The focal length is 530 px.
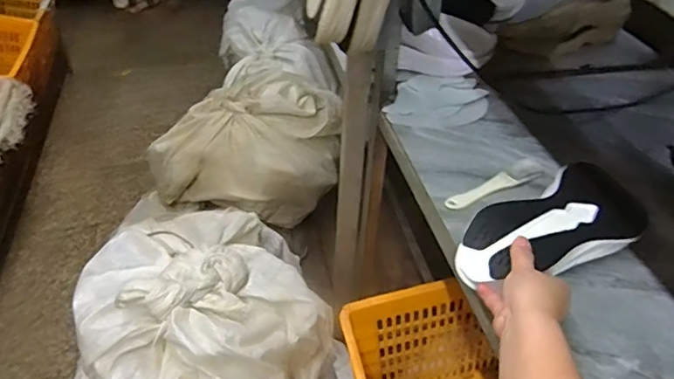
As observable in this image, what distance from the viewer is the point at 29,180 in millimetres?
2154

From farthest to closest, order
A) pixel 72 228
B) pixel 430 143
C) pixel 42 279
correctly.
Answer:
pixel 72 228, pixel 42 279, pixel 430 143

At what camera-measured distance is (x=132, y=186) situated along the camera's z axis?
6.738ft

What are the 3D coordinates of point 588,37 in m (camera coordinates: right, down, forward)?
(0.469, -0.284, 0.989)

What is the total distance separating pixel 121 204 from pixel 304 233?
0.790 metres

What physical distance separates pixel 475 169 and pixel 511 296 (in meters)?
0.317

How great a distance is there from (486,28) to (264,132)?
2.422 feet

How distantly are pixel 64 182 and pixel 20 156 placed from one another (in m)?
0.194

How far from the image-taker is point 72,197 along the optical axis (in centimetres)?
215.7

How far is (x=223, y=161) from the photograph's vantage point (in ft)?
5.057

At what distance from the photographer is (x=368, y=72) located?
2.930 feet

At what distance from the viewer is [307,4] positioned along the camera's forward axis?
65.7cm

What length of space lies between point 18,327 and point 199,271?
3.343 ft

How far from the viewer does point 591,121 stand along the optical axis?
857mm

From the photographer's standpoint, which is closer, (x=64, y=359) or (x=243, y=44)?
(x=64, y=359)

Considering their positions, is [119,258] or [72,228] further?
[72,228]

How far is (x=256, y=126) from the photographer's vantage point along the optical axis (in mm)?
1524

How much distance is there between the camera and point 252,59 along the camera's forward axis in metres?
2.026

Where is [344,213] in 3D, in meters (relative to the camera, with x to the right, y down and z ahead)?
(0.015, 0.048, 1.050)

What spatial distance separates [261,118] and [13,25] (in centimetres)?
135.0

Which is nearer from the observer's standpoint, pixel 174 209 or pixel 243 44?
pixel 174 209

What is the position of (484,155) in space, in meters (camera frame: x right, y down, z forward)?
(0.216, -0.050, 0.772)

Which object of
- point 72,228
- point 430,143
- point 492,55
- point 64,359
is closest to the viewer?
point 430,143
